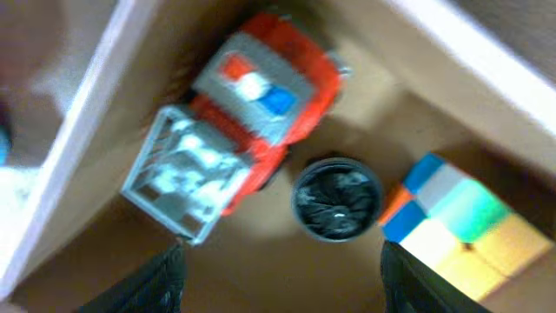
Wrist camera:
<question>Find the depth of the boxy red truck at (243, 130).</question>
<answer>I'd say 11.5 cm.</answer>
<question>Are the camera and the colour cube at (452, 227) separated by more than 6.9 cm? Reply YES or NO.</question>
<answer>YES</answer>
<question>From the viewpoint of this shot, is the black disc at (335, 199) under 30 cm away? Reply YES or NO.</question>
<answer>YES</answer>
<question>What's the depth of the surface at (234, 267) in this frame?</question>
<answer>I'd say 21.7 cm.</answer>
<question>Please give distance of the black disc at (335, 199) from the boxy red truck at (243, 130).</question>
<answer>roughly 8.7 cm</answer>
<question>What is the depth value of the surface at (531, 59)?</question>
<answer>About 15.9 cm from the camera.</answer>
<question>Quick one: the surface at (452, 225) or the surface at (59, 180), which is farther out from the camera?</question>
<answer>It's the surface at (452, 225).</answer>
